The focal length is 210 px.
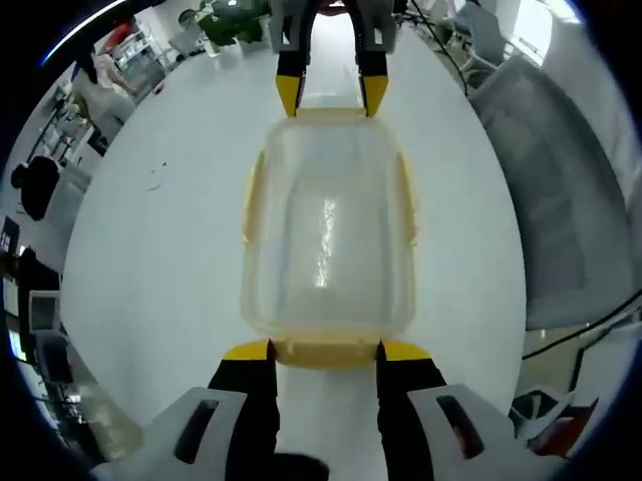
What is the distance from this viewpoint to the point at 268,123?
11.63 inches

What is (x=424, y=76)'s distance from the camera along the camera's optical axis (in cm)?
32.3

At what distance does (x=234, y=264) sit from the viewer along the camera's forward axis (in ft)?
0.738

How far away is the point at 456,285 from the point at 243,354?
0.685 feet

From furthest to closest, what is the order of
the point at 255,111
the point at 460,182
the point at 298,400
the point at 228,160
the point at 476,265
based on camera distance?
the point at 255,111, the point at 228,160, the point at 460,182, the point at 476,265, the point at 298,400

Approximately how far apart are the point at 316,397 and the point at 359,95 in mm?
433

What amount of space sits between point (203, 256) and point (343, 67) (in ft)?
1.488

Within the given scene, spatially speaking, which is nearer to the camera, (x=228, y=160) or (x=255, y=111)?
(x=228, y=160)

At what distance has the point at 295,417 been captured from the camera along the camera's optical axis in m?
0.164

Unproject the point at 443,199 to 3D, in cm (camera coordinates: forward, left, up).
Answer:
(22.6, -14.1, 5.1)

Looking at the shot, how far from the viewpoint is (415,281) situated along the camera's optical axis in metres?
0.198

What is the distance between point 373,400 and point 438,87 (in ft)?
1.735

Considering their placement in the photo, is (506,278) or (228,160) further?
(228,160)

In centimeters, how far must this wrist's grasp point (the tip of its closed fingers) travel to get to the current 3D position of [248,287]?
11.0

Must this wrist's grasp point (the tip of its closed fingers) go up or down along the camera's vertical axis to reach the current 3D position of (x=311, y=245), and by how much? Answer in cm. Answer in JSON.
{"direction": "up", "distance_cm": 4.8}

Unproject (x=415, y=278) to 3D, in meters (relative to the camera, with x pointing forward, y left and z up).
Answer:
(0.198, -0.089, -0.036)

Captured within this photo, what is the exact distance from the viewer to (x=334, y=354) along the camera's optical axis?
105 millimetres

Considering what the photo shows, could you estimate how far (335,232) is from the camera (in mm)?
201

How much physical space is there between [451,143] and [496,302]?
22.8cm

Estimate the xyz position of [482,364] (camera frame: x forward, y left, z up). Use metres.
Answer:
(0.160, -0.173, -0.136)

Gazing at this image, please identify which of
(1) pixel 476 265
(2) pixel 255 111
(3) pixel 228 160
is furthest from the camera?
(2) pixel 255 111

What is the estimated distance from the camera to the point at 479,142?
252 mm

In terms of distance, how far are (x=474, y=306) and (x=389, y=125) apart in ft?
0.869

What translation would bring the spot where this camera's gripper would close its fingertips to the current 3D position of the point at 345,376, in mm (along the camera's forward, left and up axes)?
(52, -21, -80)

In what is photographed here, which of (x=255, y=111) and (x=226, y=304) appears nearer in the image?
(x=226, y=304)

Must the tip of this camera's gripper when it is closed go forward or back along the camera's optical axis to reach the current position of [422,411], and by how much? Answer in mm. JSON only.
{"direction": "back", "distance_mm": 79}

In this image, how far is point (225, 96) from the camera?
35.5cm
